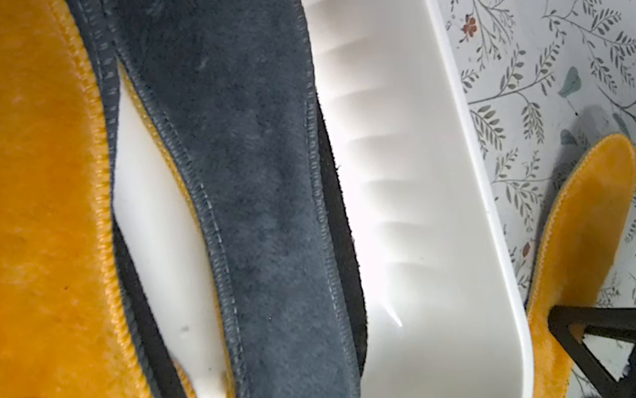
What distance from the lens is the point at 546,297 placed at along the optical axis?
1.207 ft

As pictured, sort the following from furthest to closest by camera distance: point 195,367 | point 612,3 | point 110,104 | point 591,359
point 612,3, point 591,359, point 195,367, point 110,104

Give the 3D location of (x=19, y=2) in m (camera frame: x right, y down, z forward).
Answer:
(-0.092, -0.057, 0.154)

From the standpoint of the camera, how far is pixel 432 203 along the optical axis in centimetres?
24.8

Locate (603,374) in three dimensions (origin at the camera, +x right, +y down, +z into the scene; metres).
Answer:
(0.168, 0.094, 0.331)

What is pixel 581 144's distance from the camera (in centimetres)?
40.1

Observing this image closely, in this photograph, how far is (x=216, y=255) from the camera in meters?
0.200

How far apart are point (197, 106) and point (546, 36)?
0.938ft

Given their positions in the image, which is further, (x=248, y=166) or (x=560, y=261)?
(x=560, y=261)

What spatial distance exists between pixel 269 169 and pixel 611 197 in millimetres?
301

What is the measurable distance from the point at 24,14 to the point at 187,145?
66 mm

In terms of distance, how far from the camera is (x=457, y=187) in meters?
0.233

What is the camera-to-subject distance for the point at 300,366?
0.222 m

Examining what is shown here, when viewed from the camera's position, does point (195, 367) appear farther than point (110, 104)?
Yes

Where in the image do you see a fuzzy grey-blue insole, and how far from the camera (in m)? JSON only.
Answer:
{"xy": [215, 104], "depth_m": 0.196}

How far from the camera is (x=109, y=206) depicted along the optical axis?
0.173m

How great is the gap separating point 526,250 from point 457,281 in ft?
0.436

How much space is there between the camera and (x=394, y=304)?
286 millimetres
